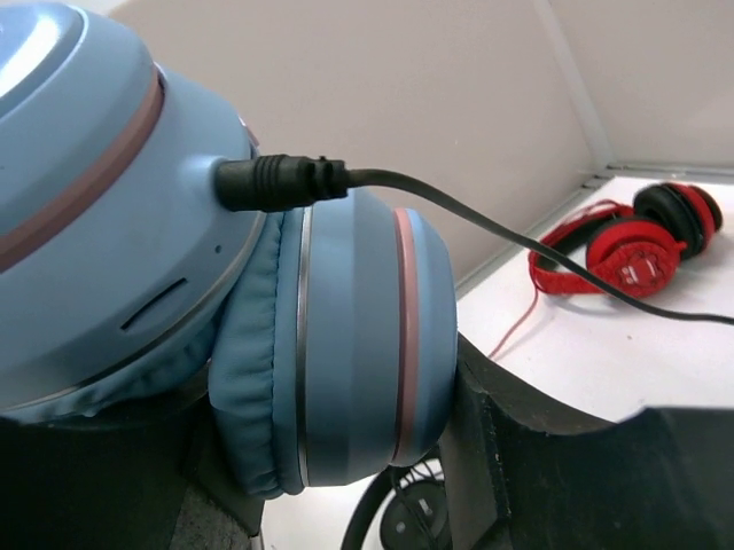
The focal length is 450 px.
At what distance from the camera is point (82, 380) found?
0.250 ft

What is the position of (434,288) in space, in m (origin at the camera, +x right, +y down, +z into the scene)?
(0.013, 0.004, 0.104)

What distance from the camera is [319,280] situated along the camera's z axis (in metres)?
0.094

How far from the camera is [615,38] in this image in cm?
62.9

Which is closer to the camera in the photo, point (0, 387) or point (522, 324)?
point (0, 387)

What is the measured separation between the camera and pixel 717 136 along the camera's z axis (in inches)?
23.17

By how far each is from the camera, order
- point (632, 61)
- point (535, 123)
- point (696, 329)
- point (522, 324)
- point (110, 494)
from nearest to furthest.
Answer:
1. point (110, 494)
2. point (696, 329)
3. point (522, 324)
4. point (632, 61)
5. point (535, 123)

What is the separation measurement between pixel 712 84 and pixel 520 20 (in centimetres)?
28.6

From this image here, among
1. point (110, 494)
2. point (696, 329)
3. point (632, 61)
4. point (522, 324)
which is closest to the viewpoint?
point (110, 494)

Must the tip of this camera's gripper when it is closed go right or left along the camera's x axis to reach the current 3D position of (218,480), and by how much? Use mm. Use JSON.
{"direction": "left", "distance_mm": 25}

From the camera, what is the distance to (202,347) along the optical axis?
0.090 meters

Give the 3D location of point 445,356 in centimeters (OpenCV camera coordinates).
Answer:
(1.5, 1.9, 10.0)

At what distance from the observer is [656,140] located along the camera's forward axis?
678mm

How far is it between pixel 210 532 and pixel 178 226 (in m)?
0.057

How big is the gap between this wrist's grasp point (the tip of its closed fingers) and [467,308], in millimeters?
505

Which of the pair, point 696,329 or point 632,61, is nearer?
point 696,329

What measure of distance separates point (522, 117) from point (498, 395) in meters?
0.735

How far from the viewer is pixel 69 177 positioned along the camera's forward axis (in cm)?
6.8

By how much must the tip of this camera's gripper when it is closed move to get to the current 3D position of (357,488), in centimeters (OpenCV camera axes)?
(-1.5, 21.2, 32.8)

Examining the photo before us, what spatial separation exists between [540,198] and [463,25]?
1.009 feet

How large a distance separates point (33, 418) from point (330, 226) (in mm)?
66

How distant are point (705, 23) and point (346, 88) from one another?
17.26 inches

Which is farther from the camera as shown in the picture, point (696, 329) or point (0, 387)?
point (696, 329)

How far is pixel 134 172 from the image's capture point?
0.248ft

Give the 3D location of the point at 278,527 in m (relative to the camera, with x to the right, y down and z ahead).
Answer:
(-0.109, 0.283, 0.494)

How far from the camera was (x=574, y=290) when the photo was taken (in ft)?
1.628

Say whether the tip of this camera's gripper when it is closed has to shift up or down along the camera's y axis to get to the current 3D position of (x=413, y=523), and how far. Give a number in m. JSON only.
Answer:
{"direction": "down", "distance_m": 0.173}
